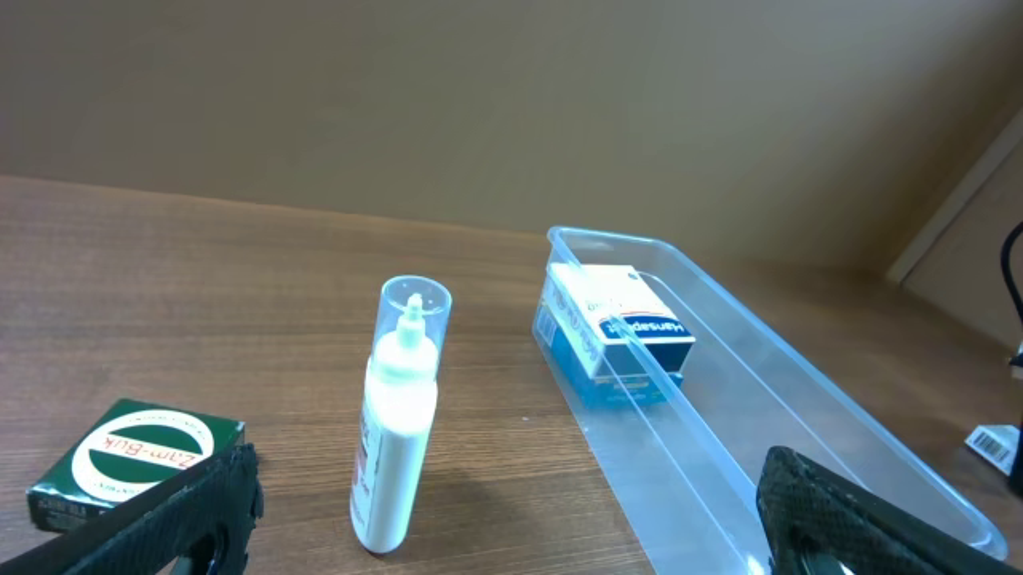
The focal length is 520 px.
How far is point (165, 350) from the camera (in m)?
0.342
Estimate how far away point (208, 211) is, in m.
0.518
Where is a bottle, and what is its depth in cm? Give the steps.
Pixel: (400, 400)
Edges: (362, 409), (431, 420)
Size in pixels = √((431 − 362)² + (420 − 409)²) = 70 px
Physical size ≈ 3.0 cm
Distance = focal length × physical size / size in pixels = 520 × 3.0 / 70 = 22.3 cm
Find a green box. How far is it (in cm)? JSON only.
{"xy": [147, 440], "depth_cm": 25.3}
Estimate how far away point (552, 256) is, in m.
0.427
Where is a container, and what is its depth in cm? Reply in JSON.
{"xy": [680, 448], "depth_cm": 27.2}
